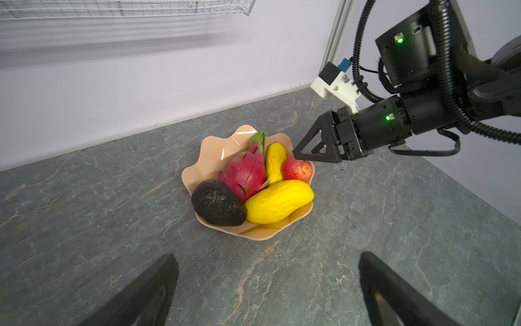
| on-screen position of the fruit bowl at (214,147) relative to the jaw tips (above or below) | above |
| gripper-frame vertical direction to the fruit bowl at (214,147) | down |
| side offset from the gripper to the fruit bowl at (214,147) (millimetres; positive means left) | 103 |
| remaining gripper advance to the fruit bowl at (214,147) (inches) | 12.5 |
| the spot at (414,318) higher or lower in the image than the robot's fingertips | lower |
